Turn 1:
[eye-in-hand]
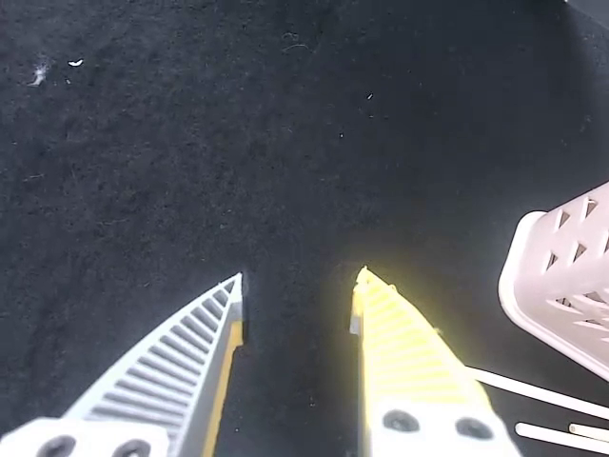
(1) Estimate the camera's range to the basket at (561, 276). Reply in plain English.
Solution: 7.4 inches or so.
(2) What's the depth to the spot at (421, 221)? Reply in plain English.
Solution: 8.9 inches.
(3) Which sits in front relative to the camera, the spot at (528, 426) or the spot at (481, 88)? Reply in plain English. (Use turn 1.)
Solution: It looks like the spot at (528, 426) is nearer.
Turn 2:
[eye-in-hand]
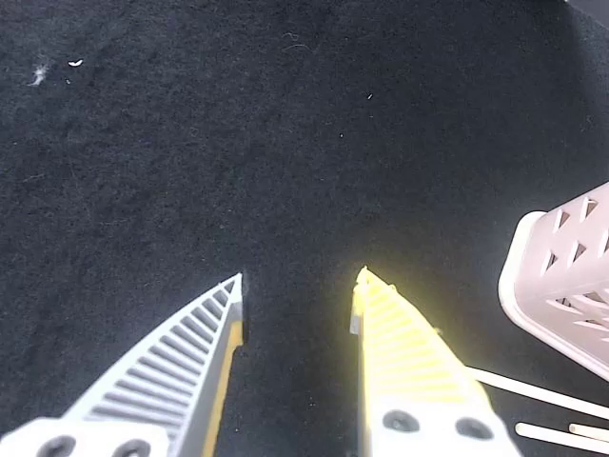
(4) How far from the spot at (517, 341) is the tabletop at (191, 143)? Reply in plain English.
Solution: It's about 7.3 inches.
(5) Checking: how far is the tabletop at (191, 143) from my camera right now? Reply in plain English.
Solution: I'd estimate 8.3 inches.
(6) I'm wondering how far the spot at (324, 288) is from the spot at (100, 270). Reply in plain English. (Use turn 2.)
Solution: That's roughly 3.9 inches.
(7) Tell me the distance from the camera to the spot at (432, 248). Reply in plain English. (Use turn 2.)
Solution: Maybe 8.7 inches.
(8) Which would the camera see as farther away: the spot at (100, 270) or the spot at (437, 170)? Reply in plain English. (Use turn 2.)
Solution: That would be the spot at (437, 170).
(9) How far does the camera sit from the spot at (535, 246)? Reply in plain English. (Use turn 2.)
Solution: 8.5 inches from the camera.
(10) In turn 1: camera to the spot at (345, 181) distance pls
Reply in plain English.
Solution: Close to 8.8 inches.
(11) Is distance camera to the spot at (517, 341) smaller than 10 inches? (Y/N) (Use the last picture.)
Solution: Y.
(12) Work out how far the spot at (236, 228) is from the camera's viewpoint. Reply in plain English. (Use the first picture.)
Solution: Approximately 8.0 inches.
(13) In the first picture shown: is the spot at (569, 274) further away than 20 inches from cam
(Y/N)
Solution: N.
